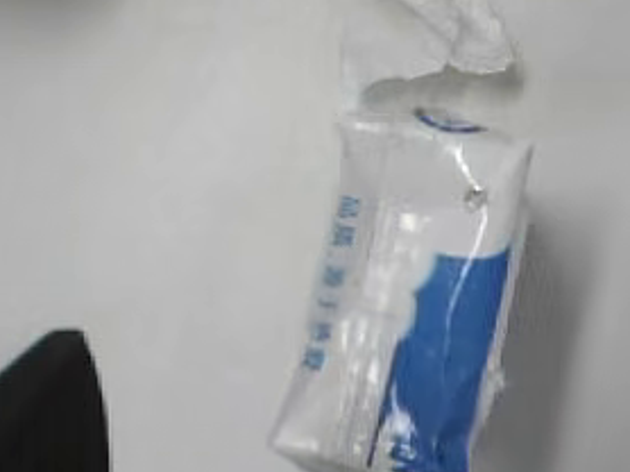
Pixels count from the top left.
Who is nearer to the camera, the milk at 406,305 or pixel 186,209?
milk at 406,305
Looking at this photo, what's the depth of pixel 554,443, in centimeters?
28.6
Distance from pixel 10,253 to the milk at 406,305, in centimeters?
15.1
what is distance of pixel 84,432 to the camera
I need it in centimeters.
11.7
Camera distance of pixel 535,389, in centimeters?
28.8
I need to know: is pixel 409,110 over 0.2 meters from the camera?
Yes.
